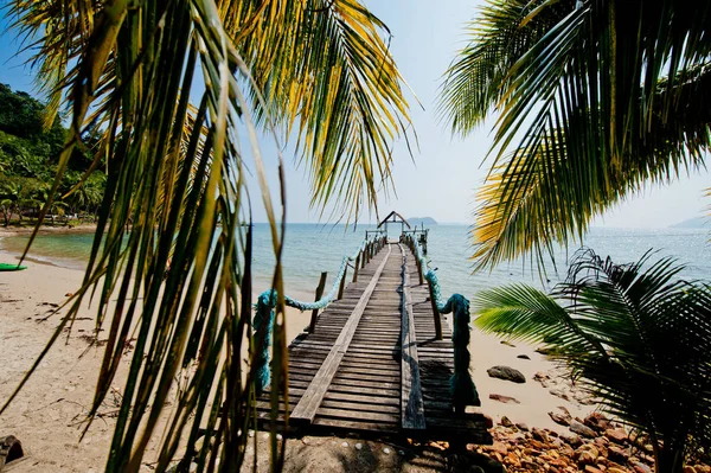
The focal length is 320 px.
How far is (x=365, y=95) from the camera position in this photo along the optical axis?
1964 millimetres

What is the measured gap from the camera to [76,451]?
401 centimetres

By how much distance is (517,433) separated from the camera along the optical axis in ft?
17.8

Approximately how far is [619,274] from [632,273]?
110mm

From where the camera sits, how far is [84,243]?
39562mm

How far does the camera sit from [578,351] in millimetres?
3256

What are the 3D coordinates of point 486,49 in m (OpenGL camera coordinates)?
(1.61, 2.30, -3.96)

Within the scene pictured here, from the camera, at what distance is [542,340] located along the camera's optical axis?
3.59 metres

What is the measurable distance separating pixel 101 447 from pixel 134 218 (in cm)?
532

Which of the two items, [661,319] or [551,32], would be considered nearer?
[551,32]

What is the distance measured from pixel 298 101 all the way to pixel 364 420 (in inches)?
126

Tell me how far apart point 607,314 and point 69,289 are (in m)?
19.7

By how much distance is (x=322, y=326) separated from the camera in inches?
261

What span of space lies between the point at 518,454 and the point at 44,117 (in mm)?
6297

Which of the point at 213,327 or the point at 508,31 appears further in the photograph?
the point at 508,31

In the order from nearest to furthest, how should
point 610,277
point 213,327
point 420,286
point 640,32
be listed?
point 213,327 < point 640,32 < point 610,277 < point 420,286

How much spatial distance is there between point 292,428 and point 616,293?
3.67 meters

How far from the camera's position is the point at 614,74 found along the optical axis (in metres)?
1.41

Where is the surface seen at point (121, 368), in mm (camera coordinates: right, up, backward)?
(-4965, -2791, -6844)

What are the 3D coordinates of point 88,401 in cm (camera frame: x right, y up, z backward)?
(-452, -279, -546)

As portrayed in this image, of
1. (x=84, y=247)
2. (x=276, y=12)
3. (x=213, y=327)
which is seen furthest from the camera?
(x=84, y=247)

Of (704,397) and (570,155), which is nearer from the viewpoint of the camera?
(570,155)

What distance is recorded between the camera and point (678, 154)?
3258 millimetres
